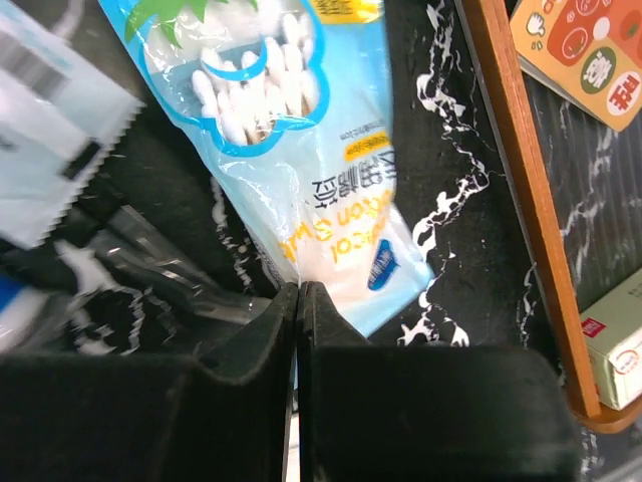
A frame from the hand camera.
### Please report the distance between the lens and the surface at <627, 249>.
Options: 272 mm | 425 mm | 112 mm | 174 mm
272 mm

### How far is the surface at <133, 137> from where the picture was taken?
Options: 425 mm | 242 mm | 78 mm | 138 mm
138 mm

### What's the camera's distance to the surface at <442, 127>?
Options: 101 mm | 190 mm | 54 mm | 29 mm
190 mm

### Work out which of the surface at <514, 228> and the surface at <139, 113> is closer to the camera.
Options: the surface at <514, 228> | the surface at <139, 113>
the surface at <139, 113>

